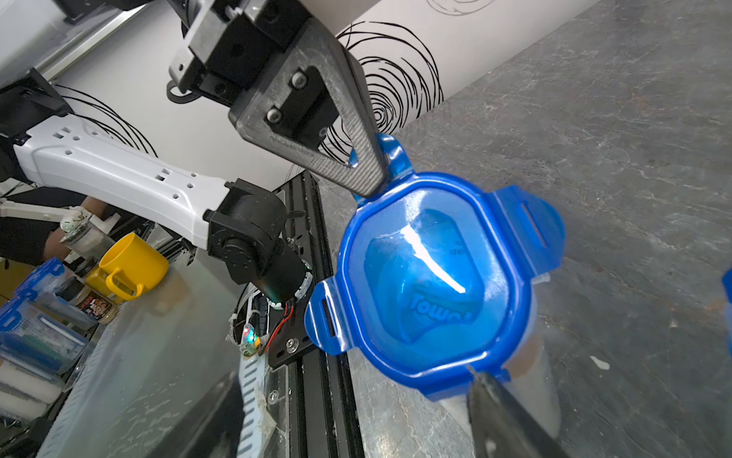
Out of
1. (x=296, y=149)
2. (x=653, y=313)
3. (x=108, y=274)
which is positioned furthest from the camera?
(x=108, y=274)

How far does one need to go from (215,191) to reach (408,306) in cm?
28.8

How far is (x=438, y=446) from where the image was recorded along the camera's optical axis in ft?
0.820

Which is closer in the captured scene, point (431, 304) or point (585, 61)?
point (431, 304)

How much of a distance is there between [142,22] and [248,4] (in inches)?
20.99

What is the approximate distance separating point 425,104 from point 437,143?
198 millimetres

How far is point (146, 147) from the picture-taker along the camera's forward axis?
0.597 metres

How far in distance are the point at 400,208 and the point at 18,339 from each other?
0.769 metres

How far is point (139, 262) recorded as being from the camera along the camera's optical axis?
62.8cm

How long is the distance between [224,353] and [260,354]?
0.079m

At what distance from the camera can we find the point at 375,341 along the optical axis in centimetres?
13.7

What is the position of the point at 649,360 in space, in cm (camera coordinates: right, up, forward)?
(18.8, -8.0, 22.3)

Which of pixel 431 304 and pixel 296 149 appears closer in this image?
pixel 431 304

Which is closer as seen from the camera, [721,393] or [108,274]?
[721,393]

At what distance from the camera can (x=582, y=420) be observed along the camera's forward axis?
0.725 ft

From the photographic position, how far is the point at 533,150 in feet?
1.309

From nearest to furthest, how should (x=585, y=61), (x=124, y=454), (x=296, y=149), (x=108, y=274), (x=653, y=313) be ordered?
(x=296, y=149) → (x=653, y=313) → (x=124, y=454) → (x=585, y=61) → (x=108, y=274)

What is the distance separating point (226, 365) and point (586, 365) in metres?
0.379

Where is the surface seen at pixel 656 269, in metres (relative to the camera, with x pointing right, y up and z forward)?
(0.223, -0.028, 0.254)

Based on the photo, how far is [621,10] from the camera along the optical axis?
50.6cm

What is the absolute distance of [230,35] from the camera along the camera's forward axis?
0.138 meters

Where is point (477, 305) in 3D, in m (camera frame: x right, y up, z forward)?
(0.040, -0.025, 0.119)

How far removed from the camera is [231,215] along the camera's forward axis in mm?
338
